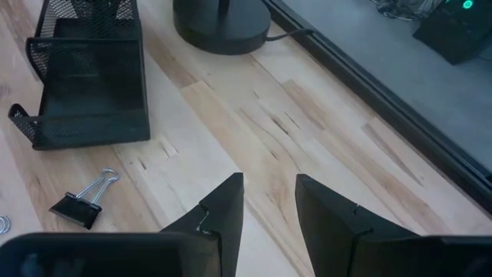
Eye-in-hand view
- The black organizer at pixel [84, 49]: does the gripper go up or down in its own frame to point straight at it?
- Up
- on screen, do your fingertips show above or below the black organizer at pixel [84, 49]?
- Below
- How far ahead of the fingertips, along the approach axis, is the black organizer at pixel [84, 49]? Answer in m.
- 0.191 meters
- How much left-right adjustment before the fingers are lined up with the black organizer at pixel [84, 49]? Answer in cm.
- Left: 18.8 centimeters
